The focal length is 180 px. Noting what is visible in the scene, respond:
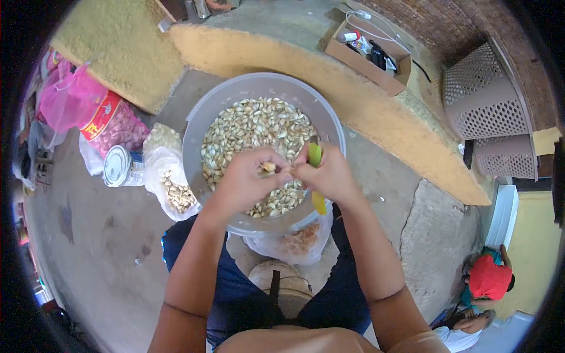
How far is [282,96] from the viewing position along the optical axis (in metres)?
0.709

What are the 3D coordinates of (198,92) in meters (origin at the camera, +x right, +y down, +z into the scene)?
(-0.466, -0.454, 0.757)

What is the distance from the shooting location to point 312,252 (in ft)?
2.167

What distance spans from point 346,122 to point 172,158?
797mm

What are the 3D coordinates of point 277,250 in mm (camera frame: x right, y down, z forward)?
(-45, 258, 649)

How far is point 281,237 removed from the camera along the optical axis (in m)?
0.649

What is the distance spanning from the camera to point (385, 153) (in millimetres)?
877

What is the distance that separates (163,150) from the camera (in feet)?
1.952

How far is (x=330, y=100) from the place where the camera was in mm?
669

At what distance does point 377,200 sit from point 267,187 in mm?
823

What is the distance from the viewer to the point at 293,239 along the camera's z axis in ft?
2.075

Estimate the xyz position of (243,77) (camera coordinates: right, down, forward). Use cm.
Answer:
(-17.3, -39.0, 58.6)

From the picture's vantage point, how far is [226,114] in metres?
0.698

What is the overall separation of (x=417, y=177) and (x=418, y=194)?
109mm

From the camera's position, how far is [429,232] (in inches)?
36.33

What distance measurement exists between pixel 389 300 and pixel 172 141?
0.938 metres

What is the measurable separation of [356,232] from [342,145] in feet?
1.393
